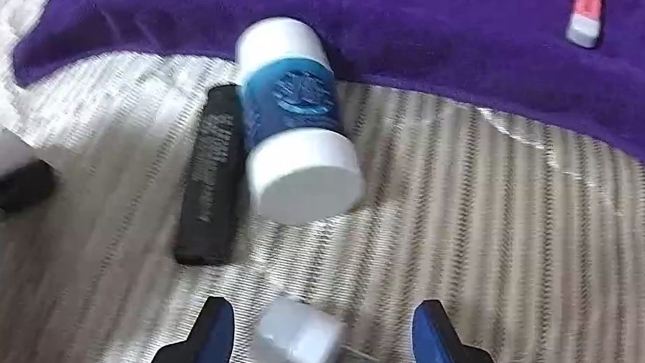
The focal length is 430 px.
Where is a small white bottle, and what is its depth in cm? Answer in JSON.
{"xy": [303, 167], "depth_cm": 12.4}
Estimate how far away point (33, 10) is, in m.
0.278
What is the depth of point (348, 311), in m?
0.135
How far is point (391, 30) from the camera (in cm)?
15.6
